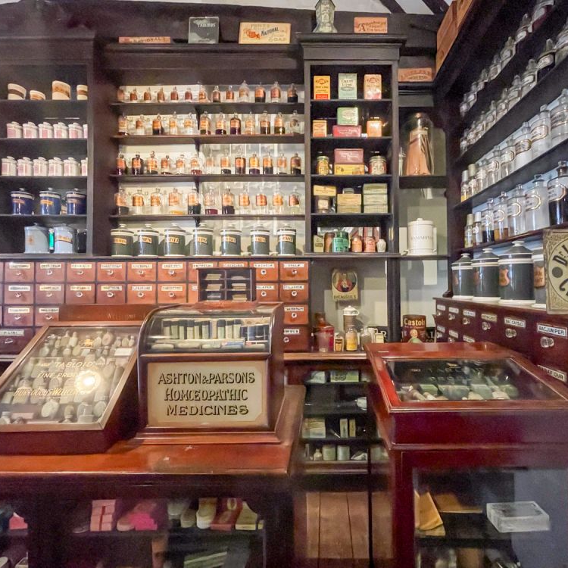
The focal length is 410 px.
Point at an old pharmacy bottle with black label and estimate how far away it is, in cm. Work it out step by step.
Position in the image: (561, 195)
Edge pixels: (560, 223), (563, 162)
Span in the image = √((563 - 560)² + (223 - 162)²) = 61 px
Real span ≈ 24.6 cm
Depth = focal length · real span / span in the image = 410 · 24.6 / 61 = 165.3 cm
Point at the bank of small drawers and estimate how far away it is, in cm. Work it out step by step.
Position in the image: (136, 288)
Edge pixels: (2, 292), (307, 288)
Span in the image = √((307 - 2)² + (292 - 288)²) = 305 px
Real span ≈ 187.9 cm
Depth = focal length · real span / span in the image = 410 · 187.9 / 305 = 252.6 cm
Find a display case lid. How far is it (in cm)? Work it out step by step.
Position in the image: (208, 329)
Edge pixels: (142, 332), (272, 325)
Span in the image = √((272 - 142)² + (332 - 325)²) = 130 px
Real span ≈ 40.5 cm
Depth = focal length · real span / span in the image = 410 · 40.5 / 130 = 127.7 cm
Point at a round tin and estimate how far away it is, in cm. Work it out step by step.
Position in the image: (516, 276)
Edge pixels: (516, 241), (516, 305)
Span in the image = 305 - 241 = 64 px
Real span ≈ 26.4 cm
Depth = focal length · real span / span in the image = 410 · 26.4 / 64 = 169.1 cm
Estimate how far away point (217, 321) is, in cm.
128.3
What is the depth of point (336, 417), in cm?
267.7
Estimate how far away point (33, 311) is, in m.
2.51
